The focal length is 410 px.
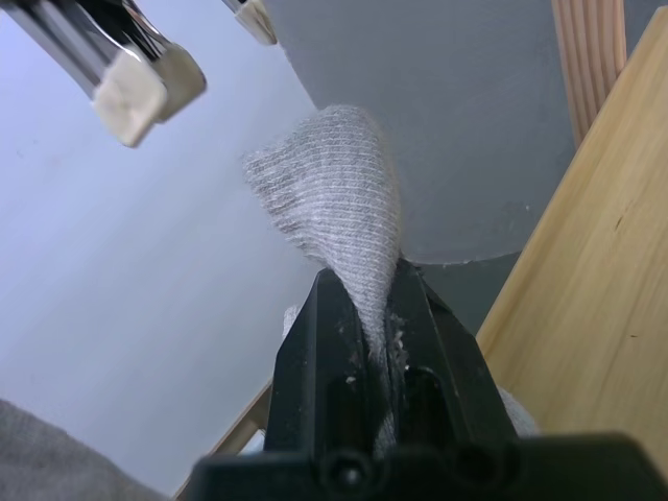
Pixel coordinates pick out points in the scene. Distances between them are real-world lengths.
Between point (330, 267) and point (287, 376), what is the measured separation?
0.025 meters

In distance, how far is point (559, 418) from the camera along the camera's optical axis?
175 mm

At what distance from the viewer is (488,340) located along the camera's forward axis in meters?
0.213

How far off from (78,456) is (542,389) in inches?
7.19

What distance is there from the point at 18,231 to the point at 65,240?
2.48 inches

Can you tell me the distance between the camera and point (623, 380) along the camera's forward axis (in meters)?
0.172

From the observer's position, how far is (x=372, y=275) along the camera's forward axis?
0.075m

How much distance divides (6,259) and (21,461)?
643mm

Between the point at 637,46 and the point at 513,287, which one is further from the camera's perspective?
the point at 637,46

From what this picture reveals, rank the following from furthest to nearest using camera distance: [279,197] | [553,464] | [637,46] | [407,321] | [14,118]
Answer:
[14,118]
[637,46]
[279,197]
[407,321]
[553,464]

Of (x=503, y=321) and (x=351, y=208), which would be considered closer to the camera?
(x=351, y=208)

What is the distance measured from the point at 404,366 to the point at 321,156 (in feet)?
0.153

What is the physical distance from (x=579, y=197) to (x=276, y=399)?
0.245m

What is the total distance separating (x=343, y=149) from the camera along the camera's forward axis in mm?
85

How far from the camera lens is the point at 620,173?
0.243 metres

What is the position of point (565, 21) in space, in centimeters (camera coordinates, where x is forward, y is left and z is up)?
(30.3, -16.9, 17.1)

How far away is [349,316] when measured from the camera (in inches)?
2.77

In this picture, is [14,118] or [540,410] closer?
[540,410]

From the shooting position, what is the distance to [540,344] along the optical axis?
7.82 inches

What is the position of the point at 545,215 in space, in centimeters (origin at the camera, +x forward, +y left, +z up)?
(24.8, -12.5, 2.2)

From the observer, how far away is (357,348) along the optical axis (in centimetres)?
6.6

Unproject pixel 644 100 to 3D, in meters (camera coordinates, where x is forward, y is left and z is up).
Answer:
(0.276, -0.207, 0.102)

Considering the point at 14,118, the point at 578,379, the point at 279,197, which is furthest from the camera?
the point at 14,118
